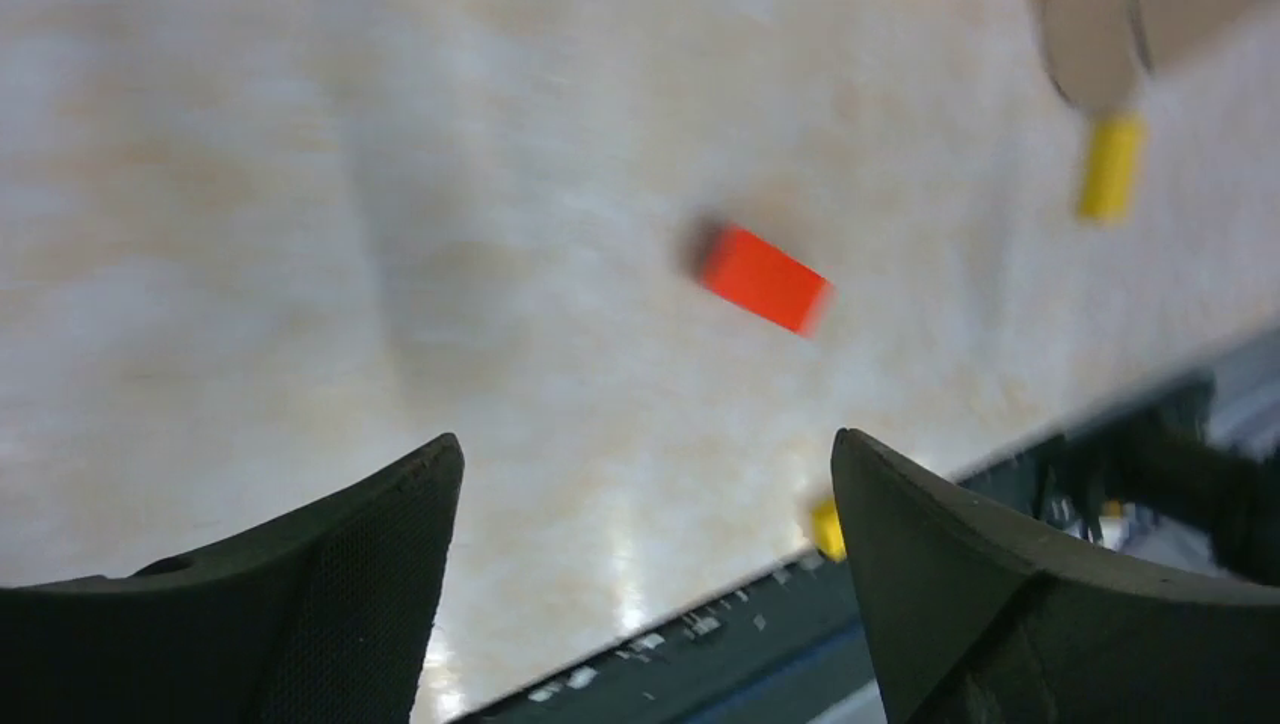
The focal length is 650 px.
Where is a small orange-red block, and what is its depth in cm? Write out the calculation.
Position in the image: (753, 275)
Opposite edges: (751, 309), (781, 250)
Size in the image = sqrt((781 - 751)^2 + (309 - 250)^2) = 66 px
True size: about 2.3 cm
Distance = focal length * true size / size in the image = 650 * 2.3 / 66 = 22.7 cm
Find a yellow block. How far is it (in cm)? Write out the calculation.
Position in the image: (1117, 128)
Opposite edges: (1101, 224), (1122, 116)
Size in the image = sqrt((1122 - 1101)^2 + (224 - 116)^2) = 110 px
True size: about 5.3 cm
Distance = focal length * true size / size in the image = 650 * 5.3 / 110 = 31.3 cm
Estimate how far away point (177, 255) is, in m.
0.160
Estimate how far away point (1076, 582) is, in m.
0.065
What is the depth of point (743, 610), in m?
0.314
